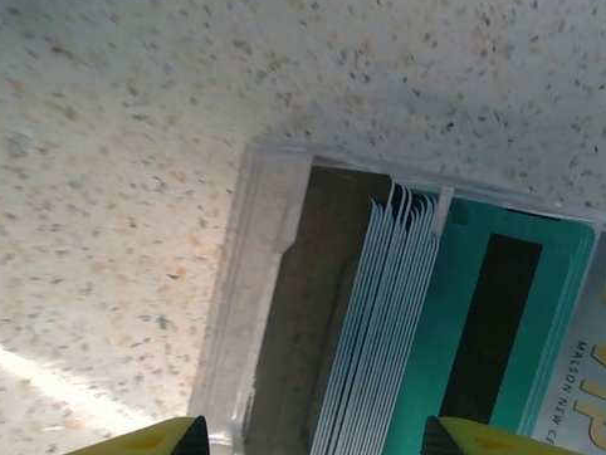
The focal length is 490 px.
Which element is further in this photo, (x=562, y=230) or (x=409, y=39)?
(x=409, y=39)

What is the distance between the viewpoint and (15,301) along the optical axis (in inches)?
6.39

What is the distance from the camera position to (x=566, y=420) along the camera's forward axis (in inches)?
4.51

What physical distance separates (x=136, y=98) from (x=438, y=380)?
12.3cm

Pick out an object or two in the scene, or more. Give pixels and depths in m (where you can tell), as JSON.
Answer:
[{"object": "clear tray", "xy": [257, 279]}, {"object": "teal card", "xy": [458, 329], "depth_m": 0.119}]

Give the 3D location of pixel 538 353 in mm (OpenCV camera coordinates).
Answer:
(53, 29, 108)

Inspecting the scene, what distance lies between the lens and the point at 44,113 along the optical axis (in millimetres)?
158

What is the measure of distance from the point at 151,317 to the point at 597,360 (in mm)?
131

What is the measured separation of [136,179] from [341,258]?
0.08 m

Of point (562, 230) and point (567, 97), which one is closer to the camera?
point (562, 230)

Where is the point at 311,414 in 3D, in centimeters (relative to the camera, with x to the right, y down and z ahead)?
(0.2, 4.4, 11.4)

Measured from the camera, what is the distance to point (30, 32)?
0.510 ft

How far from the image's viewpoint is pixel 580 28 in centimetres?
16.0

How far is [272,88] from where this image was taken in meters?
0.16

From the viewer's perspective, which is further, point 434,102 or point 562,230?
point 434,102

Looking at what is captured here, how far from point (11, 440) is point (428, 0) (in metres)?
0.20

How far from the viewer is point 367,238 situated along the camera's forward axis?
0.11m

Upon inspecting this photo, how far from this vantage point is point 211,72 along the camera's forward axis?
158 millimetres
